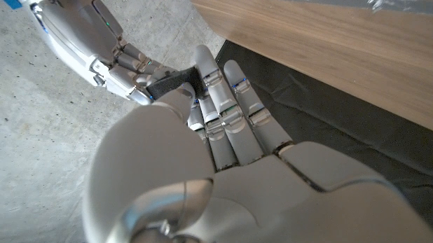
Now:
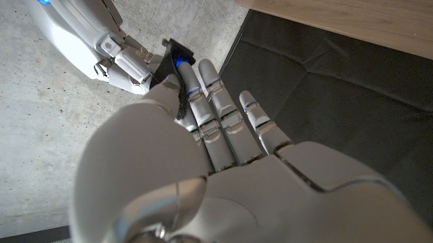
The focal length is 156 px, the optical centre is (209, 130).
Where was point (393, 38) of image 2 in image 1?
[339, 81]
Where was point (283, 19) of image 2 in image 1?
[254, 52]
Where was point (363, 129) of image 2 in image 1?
hidden
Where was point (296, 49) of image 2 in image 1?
[265, 80]
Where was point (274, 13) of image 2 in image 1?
[247, 47]
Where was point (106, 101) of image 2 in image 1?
[67, 112]
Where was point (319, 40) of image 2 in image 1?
[284, 75]
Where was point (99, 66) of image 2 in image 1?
moved
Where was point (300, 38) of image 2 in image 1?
[269, 71]
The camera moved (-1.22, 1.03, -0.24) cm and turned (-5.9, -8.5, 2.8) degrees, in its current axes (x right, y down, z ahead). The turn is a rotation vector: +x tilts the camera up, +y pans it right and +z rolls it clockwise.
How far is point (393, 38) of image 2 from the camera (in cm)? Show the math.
Same point in image 1: (339, 81)
Lens distortion: small, but non-square pixels can throw off triangulation
Estimated depth ≈ 32.6 cm
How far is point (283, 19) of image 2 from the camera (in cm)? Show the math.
Same point in image 1: (254, 52)
Lens distortion: small, but non-square pixels can throw off triangulation
Estimated depth ≈ 58.0 cm
